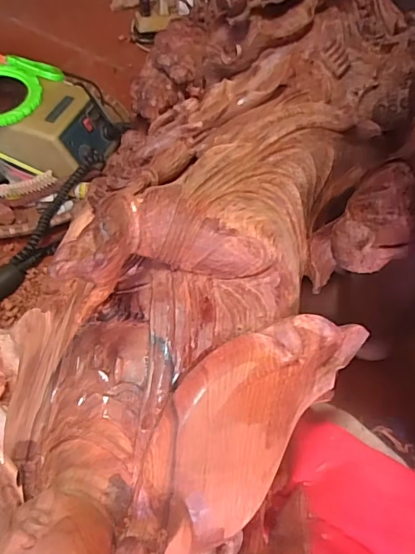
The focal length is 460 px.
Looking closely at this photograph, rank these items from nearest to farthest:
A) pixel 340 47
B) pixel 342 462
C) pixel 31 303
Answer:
pixel 342 462 → pixel 340 47 → pixel 31 303

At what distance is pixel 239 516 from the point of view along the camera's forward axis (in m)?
0.182

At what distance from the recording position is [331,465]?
24.7cm

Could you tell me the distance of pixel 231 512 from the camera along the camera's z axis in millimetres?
180

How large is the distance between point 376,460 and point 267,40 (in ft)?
1.206

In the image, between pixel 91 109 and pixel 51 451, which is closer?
pixel 51 451

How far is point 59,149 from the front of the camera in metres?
0.584

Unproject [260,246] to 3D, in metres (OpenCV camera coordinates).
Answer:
(0.023, -0.013, 0.210)

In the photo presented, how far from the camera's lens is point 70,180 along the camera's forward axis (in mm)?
583

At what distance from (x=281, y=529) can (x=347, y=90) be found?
0.393 metres

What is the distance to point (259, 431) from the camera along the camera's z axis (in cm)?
19.0

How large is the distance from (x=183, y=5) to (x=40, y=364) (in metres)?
0.812

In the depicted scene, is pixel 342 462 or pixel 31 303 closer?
pixel 342 462

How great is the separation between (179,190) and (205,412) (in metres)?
0.097

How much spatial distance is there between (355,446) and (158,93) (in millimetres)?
379

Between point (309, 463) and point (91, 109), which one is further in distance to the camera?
point (91, 109)

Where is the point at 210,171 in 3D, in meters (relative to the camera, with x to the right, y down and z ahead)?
(0.001, -0.054, 0.244)

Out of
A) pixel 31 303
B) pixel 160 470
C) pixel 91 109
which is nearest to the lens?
pixel 160 470

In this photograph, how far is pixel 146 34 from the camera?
0.846 m

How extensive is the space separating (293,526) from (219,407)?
0.280 feet

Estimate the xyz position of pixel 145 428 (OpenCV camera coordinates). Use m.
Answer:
(-0.025, 0.061, 0.182)

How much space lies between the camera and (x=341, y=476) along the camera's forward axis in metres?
0.243

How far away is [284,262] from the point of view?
0.216m
